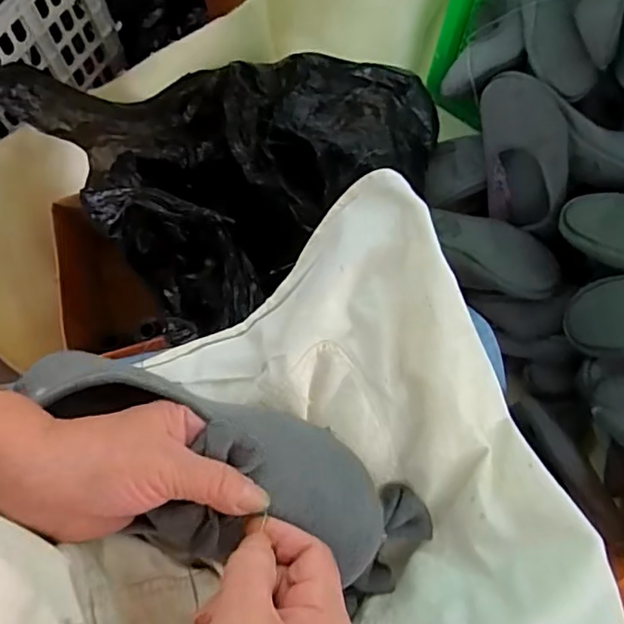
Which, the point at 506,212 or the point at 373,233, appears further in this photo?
the point at 506,212

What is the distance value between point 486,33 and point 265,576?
29.28 inches

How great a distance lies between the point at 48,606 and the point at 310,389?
184mm

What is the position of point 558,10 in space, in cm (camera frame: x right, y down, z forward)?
(30.7, -37.6, 72.9)

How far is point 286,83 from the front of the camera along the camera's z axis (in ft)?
2.532

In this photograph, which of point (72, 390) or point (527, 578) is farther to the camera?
point (527, 578)

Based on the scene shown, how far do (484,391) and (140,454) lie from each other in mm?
226

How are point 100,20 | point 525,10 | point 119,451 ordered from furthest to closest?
point 100,20
point 525,10
point 119,451

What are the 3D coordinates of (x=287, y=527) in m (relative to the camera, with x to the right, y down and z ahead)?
(-0.013, 0.117, 0.318)

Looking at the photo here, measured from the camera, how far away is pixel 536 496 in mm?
399

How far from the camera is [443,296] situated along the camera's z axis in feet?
1.245

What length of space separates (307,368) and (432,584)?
167 mm

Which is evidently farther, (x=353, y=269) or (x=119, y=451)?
(x=353, y=269)

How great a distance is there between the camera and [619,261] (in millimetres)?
686

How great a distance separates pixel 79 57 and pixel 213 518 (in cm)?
79.8

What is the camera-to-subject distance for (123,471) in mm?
289

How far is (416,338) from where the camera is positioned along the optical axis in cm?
38.1

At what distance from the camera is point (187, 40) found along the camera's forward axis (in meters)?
0.777

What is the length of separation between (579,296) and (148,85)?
613 millimetres

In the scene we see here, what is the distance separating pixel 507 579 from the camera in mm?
380

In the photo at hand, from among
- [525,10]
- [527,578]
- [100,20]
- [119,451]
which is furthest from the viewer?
[100,20]

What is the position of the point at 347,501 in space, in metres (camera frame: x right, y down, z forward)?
(0.021, 0.108, 0.334)

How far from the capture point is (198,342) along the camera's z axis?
0.430 meters
